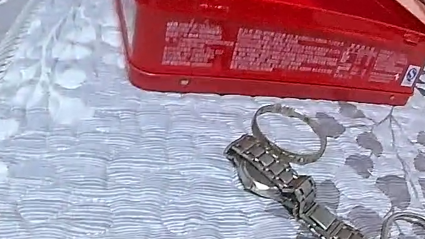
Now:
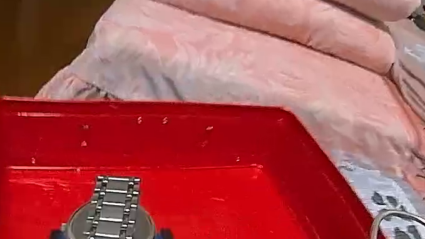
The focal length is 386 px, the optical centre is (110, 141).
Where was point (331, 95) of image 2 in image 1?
out of view
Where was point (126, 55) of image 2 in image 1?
out of view
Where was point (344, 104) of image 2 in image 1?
hidden
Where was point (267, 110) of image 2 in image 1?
out of view
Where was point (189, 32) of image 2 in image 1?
out of view
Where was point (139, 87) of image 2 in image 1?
out of view
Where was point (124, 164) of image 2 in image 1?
out of view
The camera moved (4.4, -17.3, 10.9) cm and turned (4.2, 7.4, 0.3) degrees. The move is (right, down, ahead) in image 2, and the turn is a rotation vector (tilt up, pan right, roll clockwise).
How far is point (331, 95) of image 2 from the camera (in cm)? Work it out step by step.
Same point in image 1: out of view, so can't triangulate
Depth ≈ 64.9 cm
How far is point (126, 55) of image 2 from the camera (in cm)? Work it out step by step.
Same point in image 1: out of view, so can't triangulate
Depth ≈ 66.5 cm
